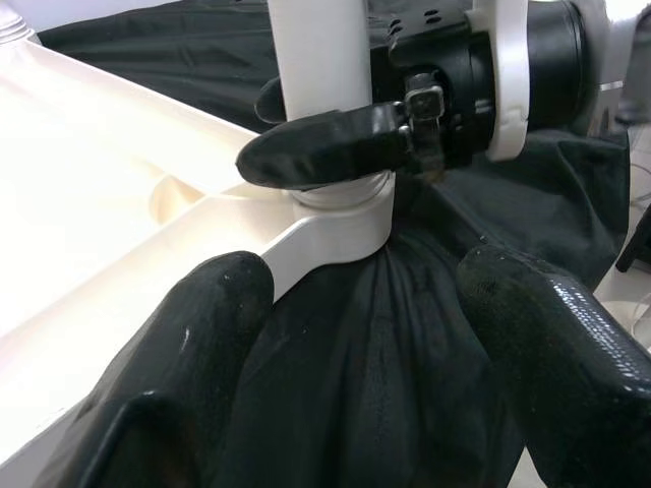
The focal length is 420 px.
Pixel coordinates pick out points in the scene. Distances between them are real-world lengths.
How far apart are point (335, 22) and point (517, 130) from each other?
0.072 m

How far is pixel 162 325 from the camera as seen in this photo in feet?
0.212

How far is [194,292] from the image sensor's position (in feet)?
0.236

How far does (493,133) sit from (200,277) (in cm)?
11.5

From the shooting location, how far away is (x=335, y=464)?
0.150 metres

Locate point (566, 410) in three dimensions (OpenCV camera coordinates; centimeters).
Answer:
(3.5, 2.5, 6.1)

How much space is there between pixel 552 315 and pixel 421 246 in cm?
15.2

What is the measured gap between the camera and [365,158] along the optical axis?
5.52 inches

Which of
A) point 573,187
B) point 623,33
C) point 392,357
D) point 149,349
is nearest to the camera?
point 149,349

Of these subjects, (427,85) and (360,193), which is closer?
(427,85)

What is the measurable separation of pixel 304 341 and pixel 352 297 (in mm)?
32

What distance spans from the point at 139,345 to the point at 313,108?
117 millimetres

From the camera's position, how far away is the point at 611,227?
0.228m

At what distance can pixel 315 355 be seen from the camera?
0.182m

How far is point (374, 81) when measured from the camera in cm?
16.0

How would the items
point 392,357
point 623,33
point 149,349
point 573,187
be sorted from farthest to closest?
point 573,187 → point 392,357 → point 623,33 → point 149,349

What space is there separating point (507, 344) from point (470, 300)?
17 millimetres

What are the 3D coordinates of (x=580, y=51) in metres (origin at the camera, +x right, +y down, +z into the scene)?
(0.081, -0.062, 0.131)

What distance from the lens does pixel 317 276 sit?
20.8 centimetres

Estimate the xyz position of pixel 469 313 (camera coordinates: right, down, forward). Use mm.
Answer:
(32, 16, 95)

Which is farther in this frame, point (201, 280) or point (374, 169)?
point (374, 169)

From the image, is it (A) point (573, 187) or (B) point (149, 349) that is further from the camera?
(A) point (573, 187)

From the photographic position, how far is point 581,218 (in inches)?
8.99
